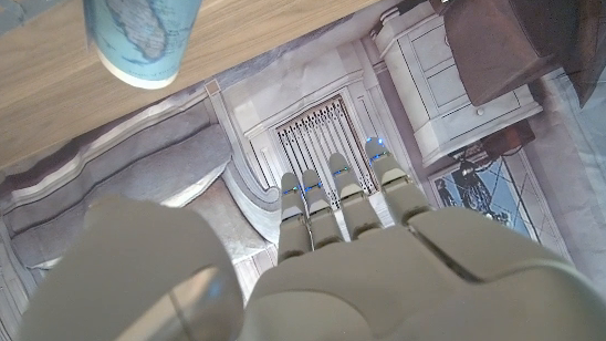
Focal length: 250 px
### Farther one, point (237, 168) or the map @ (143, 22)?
point (237, 168)

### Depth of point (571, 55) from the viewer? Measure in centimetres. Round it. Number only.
45

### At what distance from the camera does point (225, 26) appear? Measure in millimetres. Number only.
353

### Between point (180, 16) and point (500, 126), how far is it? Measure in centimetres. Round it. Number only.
52

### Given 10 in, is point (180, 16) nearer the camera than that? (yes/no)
yes

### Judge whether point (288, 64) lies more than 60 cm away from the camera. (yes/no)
no

